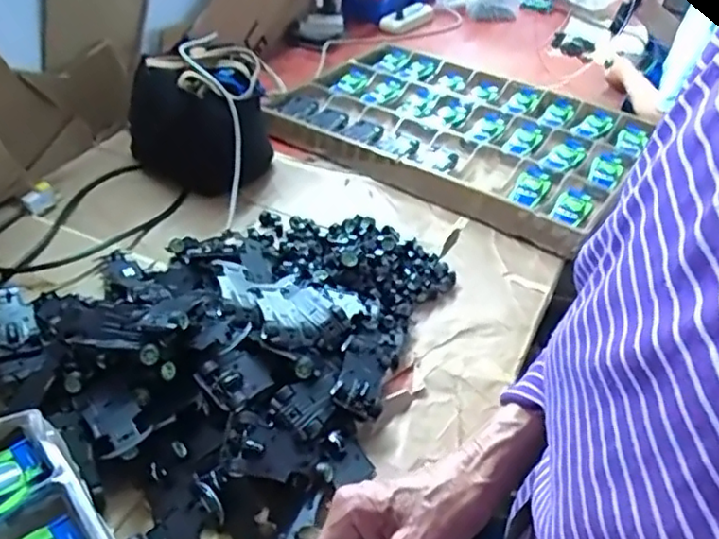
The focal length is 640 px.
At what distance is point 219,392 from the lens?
25.51 inches

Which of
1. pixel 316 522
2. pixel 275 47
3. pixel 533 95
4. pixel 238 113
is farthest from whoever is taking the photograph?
pixel 275 47

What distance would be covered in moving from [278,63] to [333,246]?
0.82 metres

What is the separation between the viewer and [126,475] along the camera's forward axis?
0.66m

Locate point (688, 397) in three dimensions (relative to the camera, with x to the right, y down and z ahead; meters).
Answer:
(0.098, 0.038, 0.191)

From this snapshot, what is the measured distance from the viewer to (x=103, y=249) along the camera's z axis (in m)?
0.91

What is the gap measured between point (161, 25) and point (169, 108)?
0.831 feet

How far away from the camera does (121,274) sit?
84.3 centimetres

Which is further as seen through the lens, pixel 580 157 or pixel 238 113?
pixel 580 157

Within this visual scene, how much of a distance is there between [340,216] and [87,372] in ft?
1.48

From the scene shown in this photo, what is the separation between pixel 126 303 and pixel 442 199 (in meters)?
0.59

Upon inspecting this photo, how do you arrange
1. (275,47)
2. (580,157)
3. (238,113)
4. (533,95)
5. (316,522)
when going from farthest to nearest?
1. (275,47)
2. (533,95)
3. (580,157)
4. (238,113)
5. (316,522)

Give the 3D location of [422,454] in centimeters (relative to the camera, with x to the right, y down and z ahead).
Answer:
(6.9, 20.2, 70.0)

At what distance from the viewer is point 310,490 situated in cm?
64.8

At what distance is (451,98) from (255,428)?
90.0 centimetres

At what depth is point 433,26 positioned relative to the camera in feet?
5.79

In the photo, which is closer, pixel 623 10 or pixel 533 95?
pixel 533 95

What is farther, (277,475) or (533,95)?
(533,95)

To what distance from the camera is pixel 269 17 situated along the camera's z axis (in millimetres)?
1484

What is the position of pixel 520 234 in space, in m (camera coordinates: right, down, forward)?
(0.253, -0.056, 1.006)

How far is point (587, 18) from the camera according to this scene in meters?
1.80

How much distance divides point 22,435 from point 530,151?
963mm

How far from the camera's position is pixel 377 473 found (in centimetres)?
68.1
